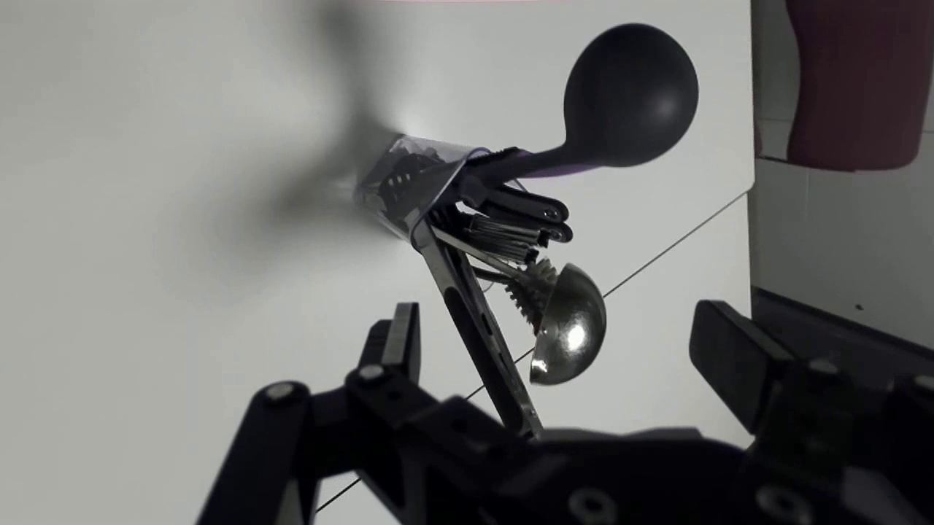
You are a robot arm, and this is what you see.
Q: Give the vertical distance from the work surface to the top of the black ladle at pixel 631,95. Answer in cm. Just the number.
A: 31.3
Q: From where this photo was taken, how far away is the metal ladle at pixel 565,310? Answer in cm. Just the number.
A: 31.9
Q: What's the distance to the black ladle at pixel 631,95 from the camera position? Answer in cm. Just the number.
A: 29.6
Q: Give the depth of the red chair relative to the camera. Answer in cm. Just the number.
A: 111.8
